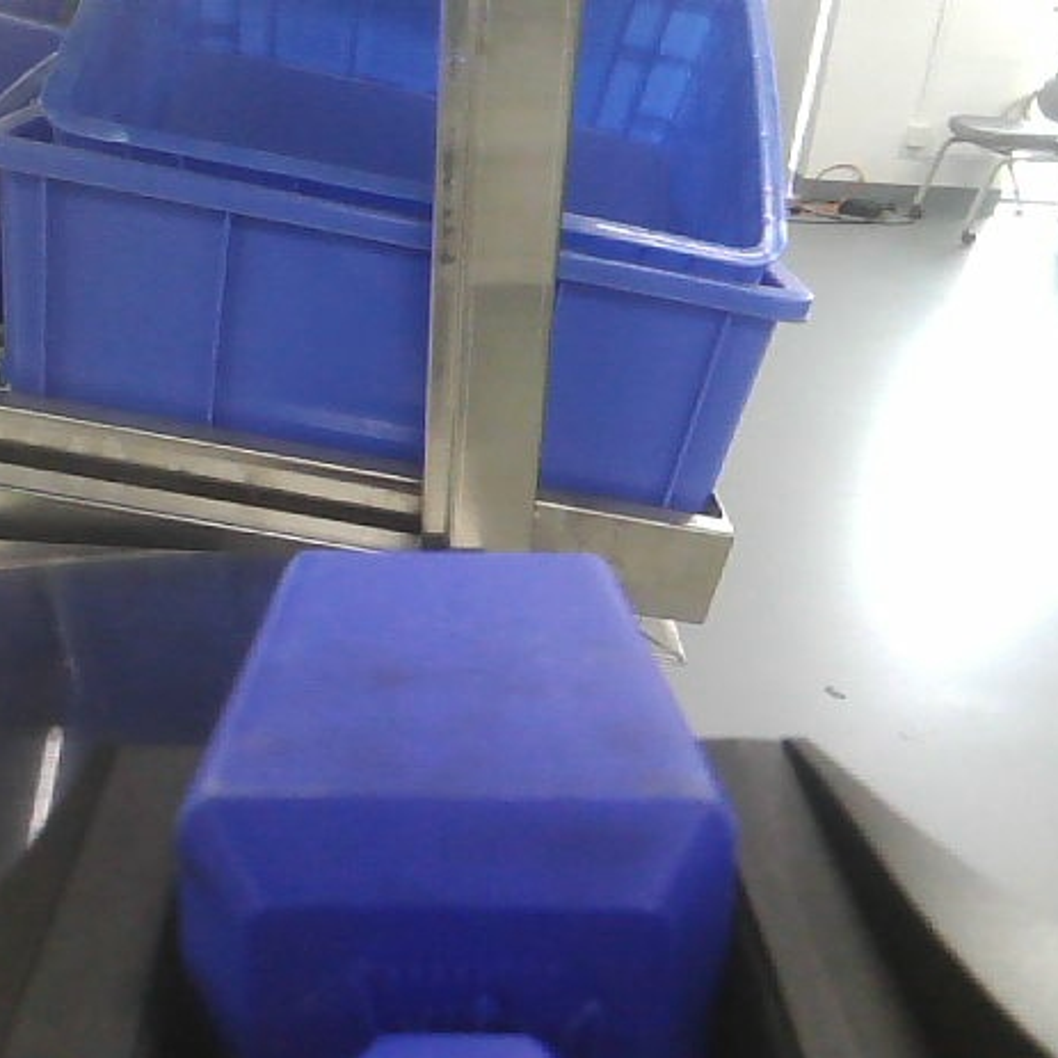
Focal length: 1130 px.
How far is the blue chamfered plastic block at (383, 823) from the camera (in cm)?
8.0
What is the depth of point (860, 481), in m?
2.348
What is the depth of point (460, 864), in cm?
7.8
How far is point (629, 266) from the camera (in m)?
0.633
